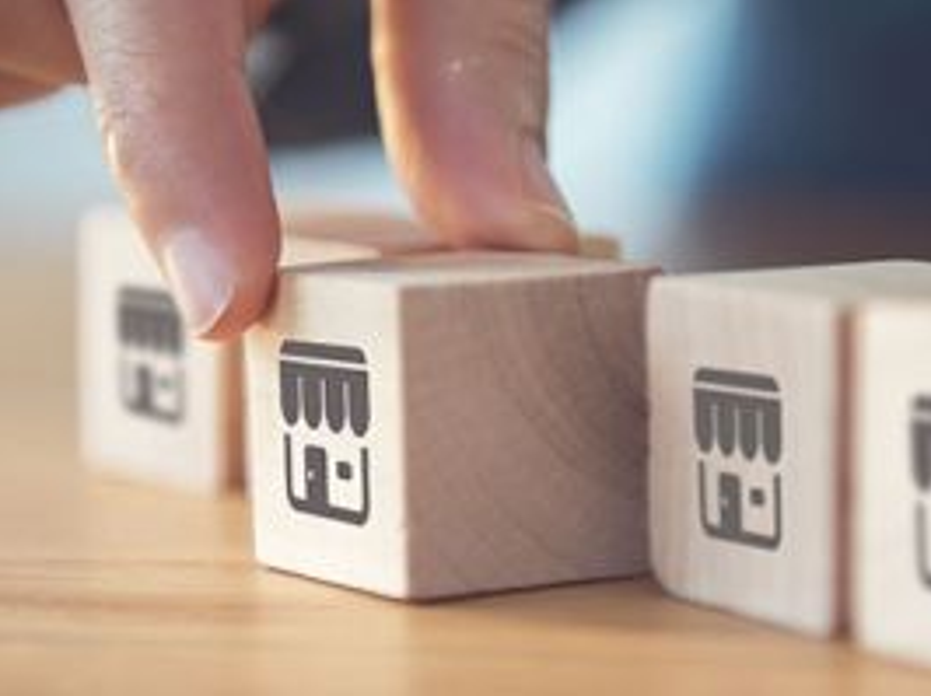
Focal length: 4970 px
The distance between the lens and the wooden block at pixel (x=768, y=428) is 44.2 cm.
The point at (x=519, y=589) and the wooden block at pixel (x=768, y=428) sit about 3.7 cm from each other.
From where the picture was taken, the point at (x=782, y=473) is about 44.1 cm away.
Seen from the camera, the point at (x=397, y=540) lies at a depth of 45.9 cm.
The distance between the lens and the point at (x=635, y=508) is 47.3 cm.
